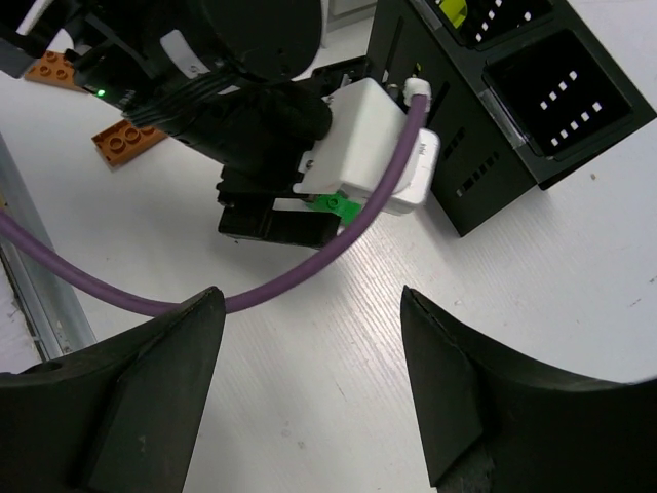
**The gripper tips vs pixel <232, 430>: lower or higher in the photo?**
higher

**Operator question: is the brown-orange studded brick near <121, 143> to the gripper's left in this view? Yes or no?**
yes

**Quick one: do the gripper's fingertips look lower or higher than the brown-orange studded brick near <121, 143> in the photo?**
lower

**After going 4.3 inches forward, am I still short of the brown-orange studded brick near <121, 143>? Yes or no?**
yes

